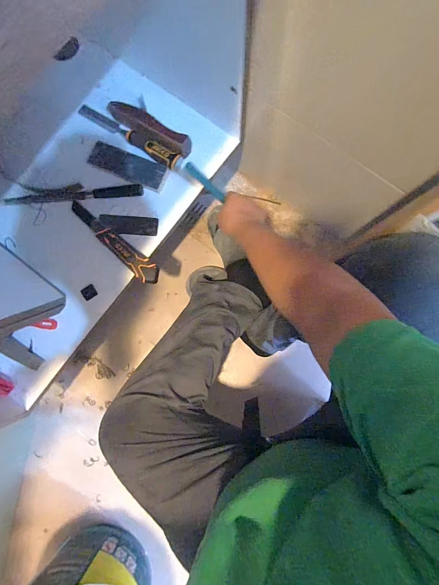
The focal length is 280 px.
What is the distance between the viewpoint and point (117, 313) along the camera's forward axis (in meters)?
0.784

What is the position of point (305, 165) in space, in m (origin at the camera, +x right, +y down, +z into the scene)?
(0.213, -0.313, 0.690)

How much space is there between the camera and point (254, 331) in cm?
63.4

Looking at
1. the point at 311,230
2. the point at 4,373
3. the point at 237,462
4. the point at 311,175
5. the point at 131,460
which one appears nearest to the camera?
the point at 237,462

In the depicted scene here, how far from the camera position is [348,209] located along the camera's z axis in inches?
27.76

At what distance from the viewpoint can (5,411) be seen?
0.582 m

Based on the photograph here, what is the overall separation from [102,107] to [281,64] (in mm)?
445

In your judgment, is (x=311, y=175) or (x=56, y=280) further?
(x=311, y=175)

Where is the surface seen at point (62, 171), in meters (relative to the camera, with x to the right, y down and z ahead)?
(-0.370, -0.286, 0.660)

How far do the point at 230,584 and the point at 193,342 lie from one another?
39.6cm

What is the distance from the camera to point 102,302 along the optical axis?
630 mm

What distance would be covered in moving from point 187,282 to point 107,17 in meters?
0.657

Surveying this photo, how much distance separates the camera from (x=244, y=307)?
2.077 ft

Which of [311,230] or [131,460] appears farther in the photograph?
[311,230]

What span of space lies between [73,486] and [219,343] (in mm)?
599

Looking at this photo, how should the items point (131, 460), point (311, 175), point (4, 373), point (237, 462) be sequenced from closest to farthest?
1. point (237, 462)
2. point (131, 460)
3. point (4, 373)
4. point (311, 175)

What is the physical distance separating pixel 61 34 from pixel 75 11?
57mm

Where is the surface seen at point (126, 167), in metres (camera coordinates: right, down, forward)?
(-0.211, -0.283, 0.634)

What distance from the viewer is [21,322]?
21.78 inches

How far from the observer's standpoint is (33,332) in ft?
2.043

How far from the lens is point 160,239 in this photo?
63.4 centimetres

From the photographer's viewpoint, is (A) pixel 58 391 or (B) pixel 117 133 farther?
(A) pixel 58 391

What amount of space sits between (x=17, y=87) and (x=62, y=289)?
18.43 inches
